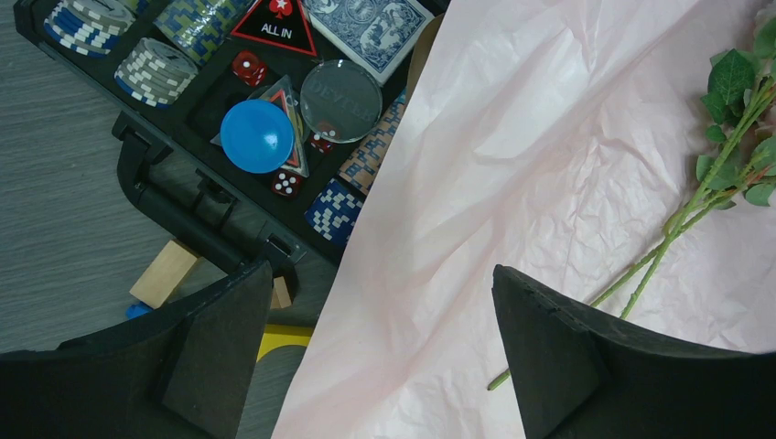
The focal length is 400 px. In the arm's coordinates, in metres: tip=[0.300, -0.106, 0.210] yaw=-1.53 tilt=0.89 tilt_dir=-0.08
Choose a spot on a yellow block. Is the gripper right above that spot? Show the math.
Yellow block: at (281, 336)
Where the gripper would land: (363, 255)
Gap right in the picture ≈ -0.054 m
Gap up in the picture ≈ -0.073 m
Picture right, in the arm's axes = (cos(yaw), sin(yaw)) = (cos(-1.53), sin(-1.53)) = (0.041, -0.999)
Picture up, in the arm's axes = (-sin(yaw), cos(yaw)) = (0.999, 0.041)
Move = gap right × picture right + gap up × picture up = -0.054 × (0.041, -0.999) + (-0.073) × (0.999, 0.041) = (-0.075, 0.051) m
Goal = tip + move = (0.300, -0.106) + (-0.075, 0.051) = (0.225, -0.055) m
Length of the move = √((-0.075)² + 0.051²) = 0.091 m
Lined up (within 0.02 m)? 0.091 ≥ 0.02, so no
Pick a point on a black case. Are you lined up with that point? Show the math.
Black case: at (157, 132)
Where the gripper would land: (363, 255)
Gap right in the picture ≈ -0.132 m
Gap up in the picture ≈ 0.078 m
Picture right, in the arm's axes = (cos(yaw), sin(yaw)) = (cos(-1.53), sin(-1.53)) = (0.041, -0.999)
Picture up, in the arm's axes = (-sin(yaw), cos(yaw)) = (0.999, 0.041)
Move = gap right × picture right + gap up × picture up = -0.132 × (0.041, -0.999) + 0.078 × (0.999, 0.041) = (0.073, 0.135) m
Goal = tip + move = (0.300, -0.106) + (0.073, 0.135) = (0.373, 0.029) m
Length of the move = √(0.073² + 0.135²) = 0.153 m
Lined up (within 0.02 m)? 0.153 ≥ 0.02, so no
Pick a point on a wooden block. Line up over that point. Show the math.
Wooden block: at (168, 270)
Where the gripper would land: (363, 255)
Gap right in the picture ≈ -0.137 m
Gap up in the picture ≈ -0.018 m
Picture right, in the arm's axes = (cos(yaw), sin(yaw)) = (cos(-1.53), sin(-1.53)) = (0.041, -0.999)
Picture up, in the arm's axes = (-sin(yaw), cos(yaw)) = (0.999, 0.041)
Move = gap right × picture right + gap up × picture up = -0.137 × (0.041, -0.999) + (-0.018) × (0.999, 0.041) = (-0.024, 0.136) m
Goal = tip + move = (0.300, -0.106) + (-0.024, 0.136) = (0.276, 0.030) m
Length of the move = √((-0.024)² + 0.136²) = 0.138 m
Lined up before moving (within 0.02 m)? 0.138 ≥ 0.02, so no
